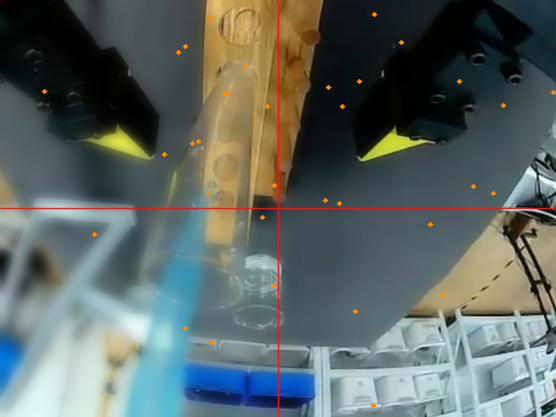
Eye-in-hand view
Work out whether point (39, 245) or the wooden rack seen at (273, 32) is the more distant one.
point (39, 245)

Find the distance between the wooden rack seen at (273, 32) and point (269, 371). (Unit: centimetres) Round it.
171

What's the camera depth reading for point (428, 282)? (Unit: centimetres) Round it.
42

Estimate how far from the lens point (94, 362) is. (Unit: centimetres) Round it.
171

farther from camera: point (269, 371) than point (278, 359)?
no

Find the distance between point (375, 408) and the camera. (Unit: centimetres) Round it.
150

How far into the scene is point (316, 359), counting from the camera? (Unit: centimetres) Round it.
164

